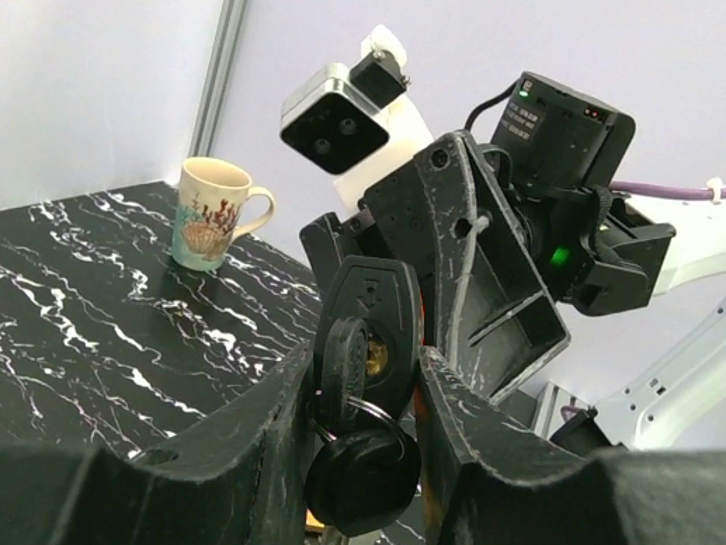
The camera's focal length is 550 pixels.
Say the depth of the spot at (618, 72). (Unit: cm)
I'd estimate 70.5 cm.

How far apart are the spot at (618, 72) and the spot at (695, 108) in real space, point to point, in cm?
That's roughly 10.5 cm.

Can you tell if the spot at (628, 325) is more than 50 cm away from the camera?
Yes.

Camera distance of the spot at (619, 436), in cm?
49.4 cm.

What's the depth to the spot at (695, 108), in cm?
68.0 cm, roughly.

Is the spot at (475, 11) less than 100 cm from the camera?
Yes.

